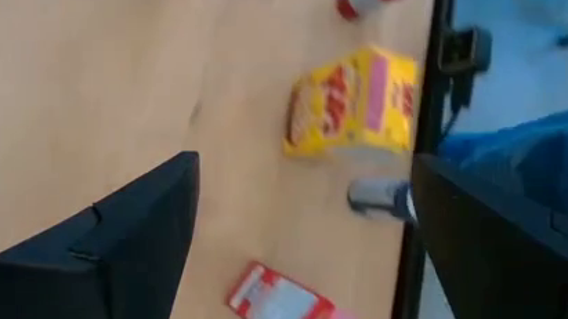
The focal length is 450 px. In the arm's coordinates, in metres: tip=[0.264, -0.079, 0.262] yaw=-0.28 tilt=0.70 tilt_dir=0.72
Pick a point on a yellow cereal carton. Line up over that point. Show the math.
Yellow cereal carton: pixel (351, 98)
Where the gripper would land: (134, 187)
Gap right in the picture ≈ 0.132 m
Gap up in the picture ≈ 0.063 m
Picture right, in the arm's axes = (cos(yaw), sin(yaw)) = (cos(-0.28), sin(-0.28)) = (0.961, -0.276)
Picture up, in the arm's axes = (-sin(yaw), cos(yaw)) = (0.276, 0.961)
Move = gap right · picture right + gap up · picture up = 0.132 · (0.961, -0.276) + 0.063 · (0.276, 0.961) = (0.144, 0.024) m
Goal = tip + move = (0.264, -0.079) + (0.144, 0.024) = (0.408, -0.055) m
Length of the move = √(0.144² + 0.024²) = 0.146 m
Already lined up (within 0.02 m)? 0.146 ≥ 0.02, so no
